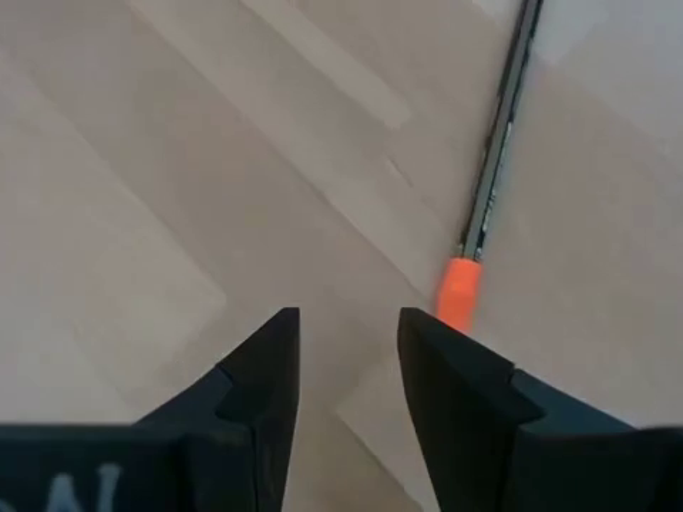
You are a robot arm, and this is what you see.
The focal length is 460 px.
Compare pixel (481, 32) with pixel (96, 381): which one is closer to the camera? Pixel (96, 381) is closer to the camera.
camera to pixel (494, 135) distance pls The depth is 16.4 centimetres.
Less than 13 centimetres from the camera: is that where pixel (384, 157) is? No.
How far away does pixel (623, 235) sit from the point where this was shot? Estimated at 15.8 centimetres.
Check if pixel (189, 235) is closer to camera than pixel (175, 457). No.
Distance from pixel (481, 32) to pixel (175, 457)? The distance is about 18.5 centimetres.
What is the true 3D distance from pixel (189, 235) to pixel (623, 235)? ~14.7 centimetres
